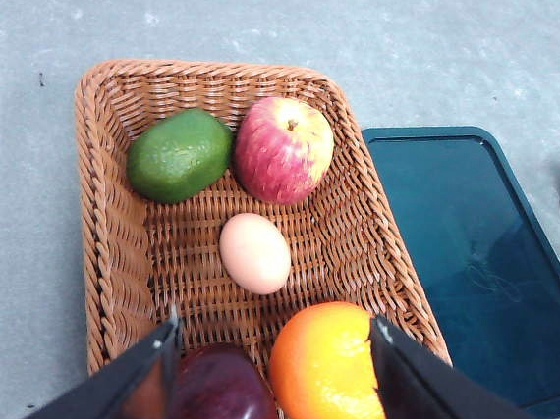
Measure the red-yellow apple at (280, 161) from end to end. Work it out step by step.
True size ~ 7.7 cm
Opposite edges: (271, 201), (296, 99)
Apparent size = sqrt((296 - 271)**2 + (201 - 99)**2) = 105 px
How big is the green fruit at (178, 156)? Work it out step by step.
True size ~ 7.7 cm
Opposite edges: (133, 185), (227, 126)
Apparent size = sqrt((227 - 133)**2 + (185 - 126)**2) = 111 px
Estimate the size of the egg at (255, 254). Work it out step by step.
True size ~ 5.6 cm
Opposite edges: (225, 224), (284, 283)
Apparent size = sqrt((284 - 225)**2 + (283 - 224)**2) = 83 px
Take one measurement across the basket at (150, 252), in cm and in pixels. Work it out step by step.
True size ~ 19.9 cm
Opposite edges: (83, 223), (388, 206)
Apparent size = sqrt((388 - 83)**2 + (223 - 206)**2) = 305 px
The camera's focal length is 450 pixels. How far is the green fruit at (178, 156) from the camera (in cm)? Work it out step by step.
Depth = focal length * true size / apparent size = 450 * 7.7 / 111 = 31.2 cm
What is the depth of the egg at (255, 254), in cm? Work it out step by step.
Depth = focal length * true size / apparent size = 450 * 5.6 / 83 = 30.4 cm
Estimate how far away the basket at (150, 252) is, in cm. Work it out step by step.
Depth = focal length * true size / apparent size = 450 * 19.9 / 305 = 29.4 cm
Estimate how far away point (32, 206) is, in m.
0.314
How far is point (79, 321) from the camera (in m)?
0.286
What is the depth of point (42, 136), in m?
0.342
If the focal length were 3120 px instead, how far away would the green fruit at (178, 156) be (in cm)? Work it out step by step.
Depth = focal length * true size / apparent size = 3120 * 7.7 / 111 = 216.4 cm
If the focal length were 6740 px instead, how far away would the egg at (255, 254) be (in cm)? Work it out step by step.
Depth = focal length * true size / apparent size = 6740 * 5.6 / 83 = 454.7 cm
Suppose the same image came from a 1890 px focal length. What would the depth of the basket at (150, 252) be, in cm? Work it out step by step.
Depth = focal length * true size / apparent size = 1890 * 19.9 / 305 = 123.3 cm
